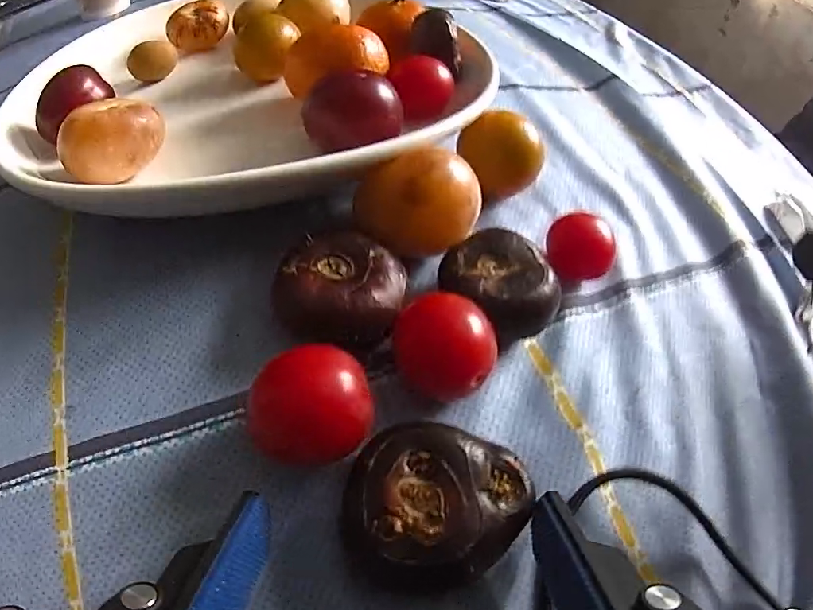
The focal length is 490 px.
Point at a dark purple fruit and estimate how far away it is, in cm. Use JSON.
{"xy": [435, 506], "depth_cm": 10.9}
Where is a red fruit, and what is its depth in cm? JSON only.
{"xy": [311, 409], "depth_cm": 11.5}
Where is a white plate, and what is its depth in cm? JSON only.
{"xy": [236, 146], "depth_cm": 18.4}
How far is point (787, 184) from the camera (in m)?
0.269
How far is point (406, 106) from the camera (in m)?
0.191
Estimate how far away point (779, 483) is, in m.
0.144
